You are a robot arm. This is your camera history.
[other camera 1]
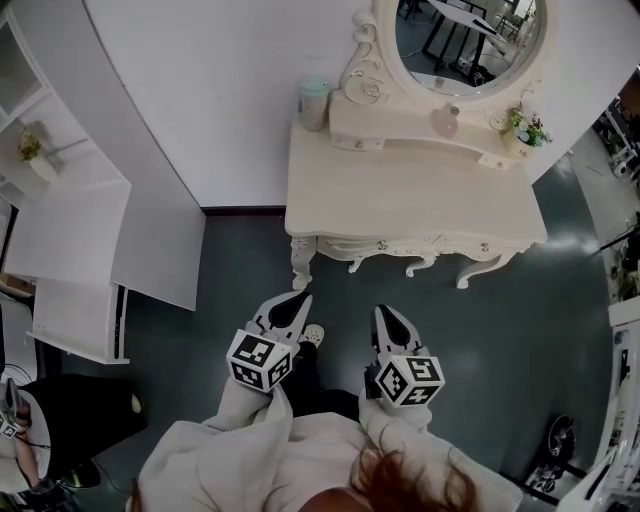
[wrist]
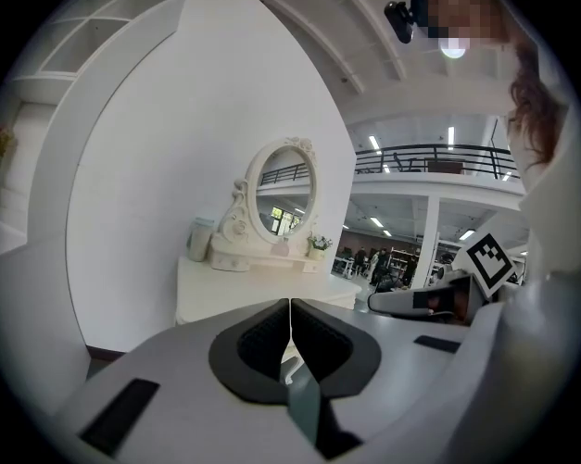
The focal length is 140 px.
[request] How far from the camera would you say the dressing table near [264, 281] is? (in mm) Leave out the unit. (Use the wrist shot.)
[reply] 576
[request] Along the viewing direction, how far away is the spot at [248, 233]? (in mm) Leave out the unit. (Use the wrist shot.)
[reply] 710
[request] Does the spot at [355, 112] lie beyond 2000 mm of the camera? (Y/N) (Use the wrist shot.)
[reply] Y.
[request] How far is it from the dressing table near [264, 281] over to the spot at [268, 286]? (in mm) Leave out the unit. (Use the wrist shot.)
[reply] 49
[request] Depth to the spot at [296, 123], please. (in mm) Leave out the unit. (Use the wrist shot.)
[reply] 810
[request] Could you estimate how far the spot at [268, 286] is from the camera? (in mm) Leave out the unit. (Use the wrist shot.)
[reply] 533
